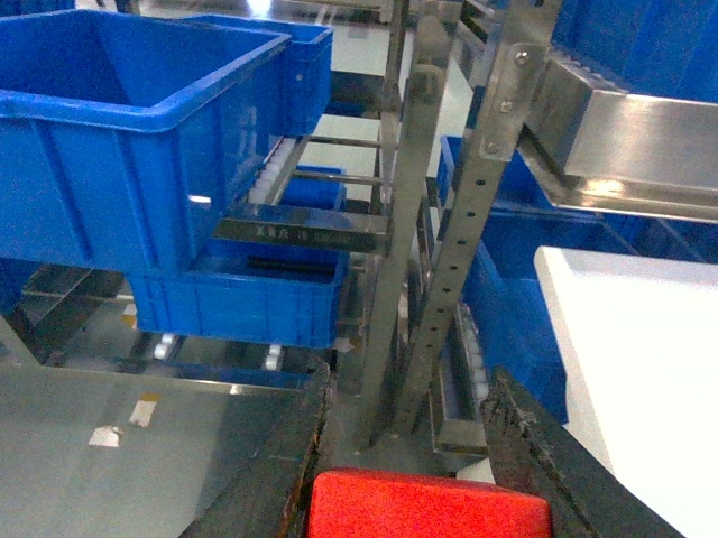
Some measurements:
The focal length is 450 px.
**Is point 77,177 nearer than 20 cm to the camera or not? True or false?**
False.

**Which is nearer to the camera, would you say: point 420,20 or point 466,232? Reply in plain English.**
Closer: point 420,20

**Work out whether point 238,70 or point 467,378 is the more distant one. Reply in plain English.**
Point 467,378, it's more distant.

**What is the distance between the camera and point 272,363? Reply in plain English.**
90.6 cm from the camera.

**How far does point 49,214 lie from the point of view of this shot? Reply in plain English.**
Around 40.7 cm.

